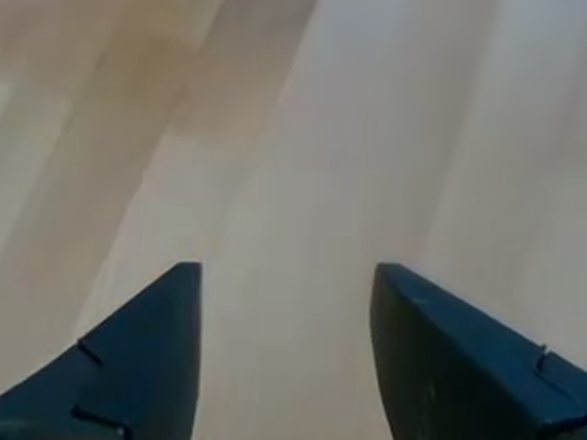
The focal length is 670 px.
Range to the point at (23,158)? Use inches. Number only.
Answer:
13
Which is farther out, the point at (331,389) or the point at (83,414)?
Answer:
point at (331,389)
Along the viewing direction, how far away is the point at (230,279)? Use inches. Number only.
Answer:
12
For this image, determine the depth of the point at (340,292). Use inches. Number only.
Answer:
13
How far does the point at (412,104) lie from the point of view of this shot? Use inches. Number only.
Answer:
14
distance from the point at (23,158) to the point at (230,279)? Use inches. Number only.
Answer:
5
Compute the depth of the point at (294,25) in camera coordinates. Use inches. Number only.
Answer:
14
